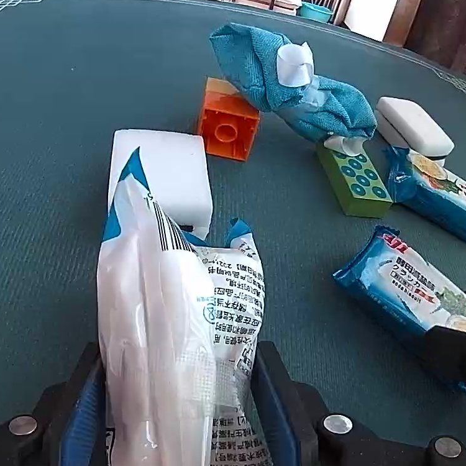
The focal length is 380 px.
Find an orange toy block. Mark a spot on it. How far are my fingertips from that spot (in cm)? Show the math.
Where the fingertips would meet: pixel (183, 352), depth ≈ 13.1 cm
Orange toy block: pixel (227, 122), depth ≈ 20.3 cm
Forward = object depth − fingertip depth = 20.3 − 13.1 = 7.2 cm
Right of the fingertips ≈ 2.4 cm
Down from the fingertips ≈ -10.7 cm
Distance = √(forward² + right² + down²) = √(7.2² + 2.4² + (-10.7)²) = 13.1 cm
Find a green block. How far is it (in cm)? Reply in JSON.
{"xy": [361, 194], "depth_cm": 19.7}
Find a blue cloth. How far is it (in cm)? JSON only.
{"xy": [327, 107], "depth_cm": 19.9}
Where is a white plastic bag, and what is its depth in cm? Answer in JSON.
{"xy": [155, 287], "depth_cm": 9.8}
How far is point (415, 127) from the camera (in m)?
0.239
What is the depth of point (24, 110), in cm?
22.7
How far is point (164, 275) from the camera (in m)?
0.098
